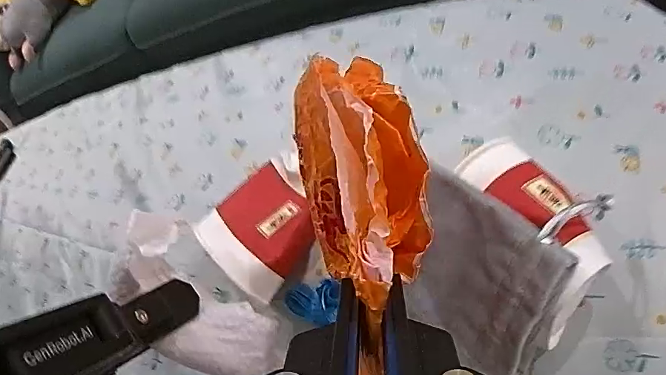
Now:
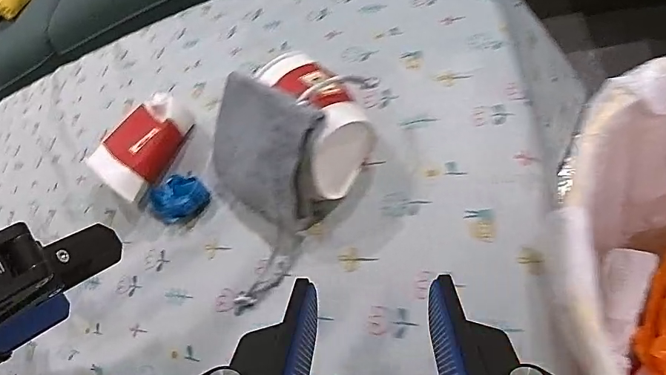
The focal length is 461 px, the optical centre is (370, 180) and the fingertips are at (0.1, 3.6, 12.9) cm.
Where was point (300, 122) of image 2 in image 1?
[547, 267]
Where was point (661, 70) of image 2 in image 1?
out of view
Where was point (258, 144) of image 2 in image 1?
[465, 272]
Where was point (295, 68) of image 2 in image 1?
[510, 168]
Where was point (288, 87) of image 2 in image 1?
[511, 202]
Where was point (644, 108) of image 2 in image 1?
out of view
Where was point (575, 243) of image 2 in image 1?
out of view
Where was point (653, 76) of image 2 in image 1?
out of view
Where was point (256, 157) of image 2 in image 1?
[460, 289]
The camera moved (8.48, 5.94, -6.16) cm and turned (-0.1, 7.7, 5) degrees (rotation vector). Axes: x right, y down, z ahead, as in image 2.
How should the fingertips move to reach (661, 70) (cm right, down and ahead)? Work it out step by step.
Same point in image 1: out of view, so can't triangulate
Estimated depth ≈ 21.7 cm
Right of the camera ≈ 16.4 cm
Down from the camera ≈ -6.2 cm
Offset = (right, down, depth) - fingertips = (16.4, -6.2, 21.7) - (0.1, 3.6, 12.9) = (16.3, -9.8, 8.8) cm
Between the fingers? no
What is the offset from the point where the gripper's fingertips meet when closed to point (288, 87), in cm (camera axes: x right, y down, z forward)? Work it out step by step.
Same point in image 1: (511, 202)
Lens distortion: small
Corrected for the turn = (511, 202) rotated by (0.1, -7.7, -5) degrees = (447, 191)
Disparity in x = 447 - 288 = 159 px
Pixels from centre = 447 - 370 = 77 px
Depth = (focal length * move right - pixels from centre * move ahead) / disparity = (461 * 8.48 - 77 * (-6.16)) / 159 = (3909.28 - (-474.32)) / 159 = 4383.6 / 159 = 27.6 cm
Right of the camera = (x - centre x) * depth / focal length = (288 - 370) * 27.6 / 461 = -4.9 cm
Down from the camera = (y - centre y) * depth / focal length = (87 - 180) * 27.6 / 461 = -5.6 cm
Offset = (right, down, depth) - fingertips = (-4.9, -5.6, 27.6) - (0.1, 3.6, 12.9) = (-5.0, -9.2, 14.7) cm
Between the fingers? no
